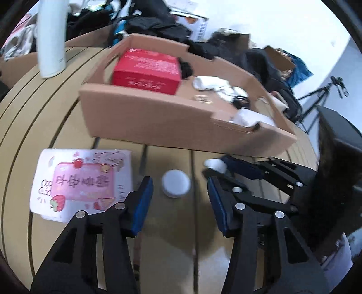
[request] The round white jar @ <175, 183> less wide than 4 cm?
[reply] Yes.
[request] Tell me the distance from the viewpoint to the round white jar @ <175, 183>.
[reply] 13.4 cm.
